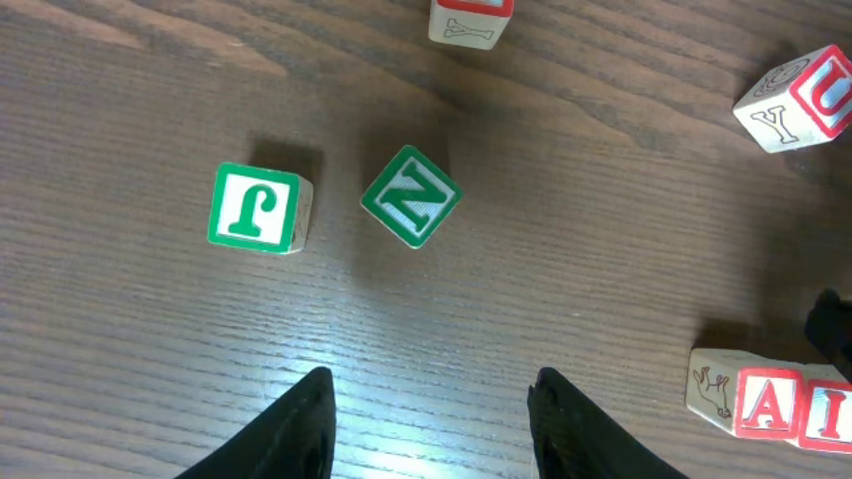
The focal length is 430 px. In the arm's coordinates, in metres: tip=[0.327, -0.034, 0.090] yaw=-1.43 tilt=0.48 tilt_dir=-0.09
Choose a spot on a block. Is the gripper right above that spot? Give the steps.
Block: pixel (767, 402)
Spot straight below the gripper: (401, 317)
Offset right in the image: about 0.152 m
Offset up in the image: about -0.032 m
Image right, in the arm's axes = (cos(yaw), sin(yaw)) = (cos(-1.43), sin(-1.43)) = (0.140, -0.990)
Image up, in the arm's axes = (-sin(yaw), cos(yaw)) = (0.990, 0.140)
Move = offset right * image right + offset up * image up = 0.152 * (0.140, -0.990) + (-0.032) * (0.990, 0.140) = (-0.010, -0.155) m
New position = tip + move = (0.327, -0.034) + (-0.010, -0.155) = (0.317, -0.189) m
Length of the move = sqrt((-0.010)^2 + (-0.155)^2) = 0.155 m
Lined up (within 0.02 m)? 0.155 >= 0.02, so no
